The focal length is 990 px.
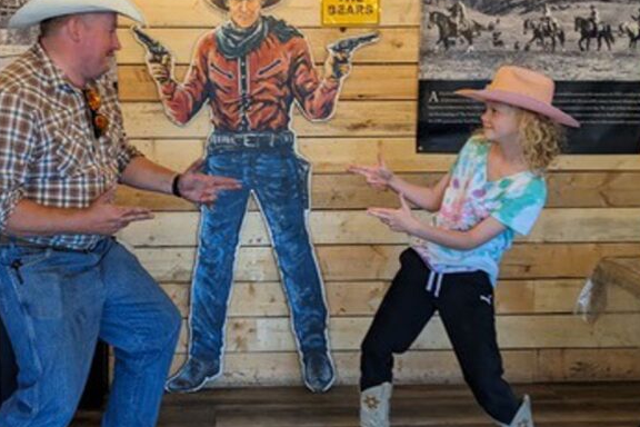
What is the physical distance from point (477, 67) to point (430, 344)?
1.12 m

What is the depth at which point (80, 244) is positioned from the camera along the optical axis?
107 inches

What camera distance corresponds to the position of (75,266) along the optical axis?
2.69m

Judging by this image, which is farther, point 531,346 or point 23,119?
point 531,346

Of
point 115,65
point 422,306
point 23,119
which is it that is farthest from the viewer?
point 115,65

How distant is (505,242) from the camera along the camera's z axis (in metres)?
2.90

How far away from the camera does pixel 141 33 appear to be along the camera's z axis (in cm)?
370

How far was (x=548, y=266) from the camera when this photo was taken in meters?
4.01

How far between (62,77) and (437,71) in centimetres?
166

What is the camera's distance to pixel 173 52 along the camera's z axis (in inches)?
147

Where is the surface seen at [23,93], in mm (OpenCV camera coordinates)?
(-757, -305, 2495)

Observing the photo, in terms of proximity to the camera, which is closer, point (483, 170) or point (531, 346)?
point (483, 170)

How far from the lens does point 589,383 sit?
4.09 meters

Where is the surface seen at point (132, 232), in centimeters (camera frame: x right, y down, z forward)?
(-73, 8, 382)

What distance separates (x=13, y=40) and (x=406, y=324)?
1.84 m

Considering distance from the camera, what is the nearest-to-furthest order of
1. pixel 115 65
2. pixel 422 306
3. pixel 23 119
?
pixel 23 119 < pixel 422 306 < pixel 115 65

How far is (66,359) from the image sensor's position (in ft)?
8.46

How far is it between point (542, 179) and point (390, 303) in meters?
0.58

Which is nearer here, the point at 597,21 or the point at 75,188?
the point at 75,188

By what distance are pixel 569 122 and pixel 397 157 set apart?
1.10 metres

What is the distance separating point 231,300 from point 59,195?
4.57 feet

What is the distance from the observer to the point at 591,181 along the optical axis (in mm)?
3976

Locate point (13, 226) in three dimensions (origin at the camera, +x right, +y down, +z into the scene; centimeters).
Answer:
(-77, 3, 247)
